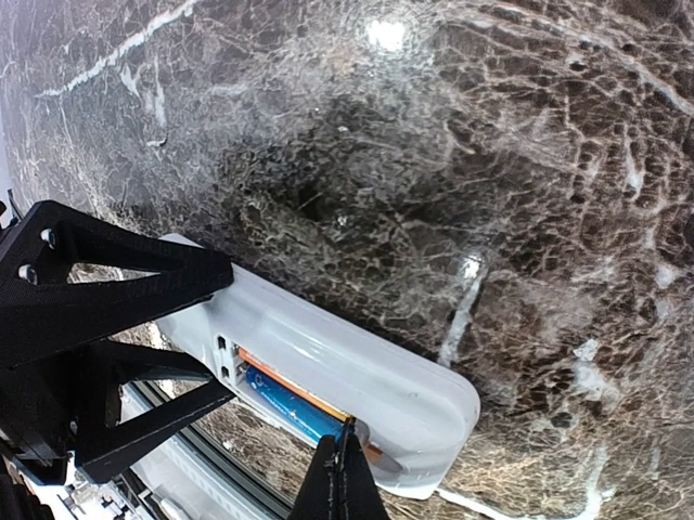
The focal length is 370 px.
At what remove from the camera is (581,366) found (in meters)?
0.071

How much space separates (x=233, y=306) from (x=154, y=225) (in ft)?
0.240

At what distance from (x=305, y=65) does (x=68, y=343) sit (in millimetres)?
95

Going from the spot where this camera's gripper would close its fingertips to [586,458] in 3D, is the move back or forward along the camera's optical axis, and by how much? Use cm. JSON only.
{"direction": "back", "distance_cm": 1.7}

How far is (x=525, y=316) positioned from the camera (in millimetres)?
76

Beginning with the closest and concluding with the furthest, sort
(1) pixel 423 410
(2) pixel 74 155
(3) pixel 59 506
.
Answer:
(1) pixel 423 410, (2) pixel 74 155, (3) pixel 59 506

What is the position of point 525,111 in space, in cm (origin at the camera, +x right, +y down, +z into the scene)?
(3.6, -2.9, 6.1)

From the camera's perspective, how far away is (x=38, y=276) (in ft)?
0.277

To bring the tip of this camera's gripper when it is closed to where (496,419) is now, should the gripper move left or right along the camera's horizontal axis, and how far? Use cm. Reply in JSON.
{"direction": "right", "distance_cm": 4.3}

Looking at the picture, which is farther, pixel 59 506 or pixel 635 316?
pixel 59 506

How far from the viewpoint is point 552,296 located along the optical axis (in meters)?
0.071

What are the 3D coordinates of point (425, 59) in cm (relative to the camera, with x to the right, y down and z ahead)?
(1.8, -4.2, 6.8)

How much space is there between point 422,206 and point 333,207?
24mm

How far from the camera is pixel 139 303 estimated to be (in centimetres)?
9.1

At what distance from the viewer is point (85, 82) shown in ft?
0.506

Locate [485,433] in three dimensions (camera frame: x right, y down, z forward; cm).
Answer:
(4.3, 5.0, 9.3)

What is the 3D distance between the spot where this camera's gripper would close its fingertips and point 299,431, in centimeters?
1.8

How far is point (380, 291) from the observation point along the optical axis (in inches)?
3.79

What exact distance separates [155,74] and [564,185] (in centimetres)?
13.7

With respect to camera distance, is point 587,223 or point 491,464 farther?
point 491,464

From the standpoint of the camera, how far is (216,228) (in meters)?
0.126

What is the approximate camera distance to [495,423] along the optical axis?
90 millimetres

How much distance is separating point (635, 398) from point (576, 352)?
21 millimetres

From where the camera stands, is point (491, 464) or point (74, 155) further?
point (74, 155)

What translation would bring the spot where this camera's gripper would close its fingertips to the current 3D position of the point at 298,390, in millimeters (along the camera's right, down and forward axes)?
(-12, -14, 12)

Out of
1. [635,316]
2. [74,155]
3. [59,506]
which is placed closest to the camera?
[635,316]

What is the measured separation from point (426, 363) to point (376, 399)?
0.015 m
